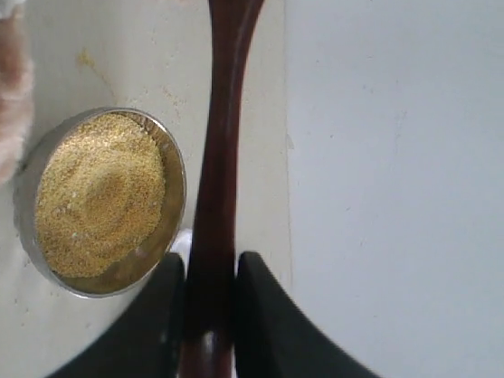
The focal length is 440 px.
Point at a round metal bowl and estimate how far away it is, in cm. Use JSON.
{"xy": [133, 269], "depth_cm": 35.7}
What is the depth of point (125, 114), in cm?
33.2
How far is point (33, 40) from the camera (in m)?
0.328
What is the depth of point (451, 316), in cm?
53.7
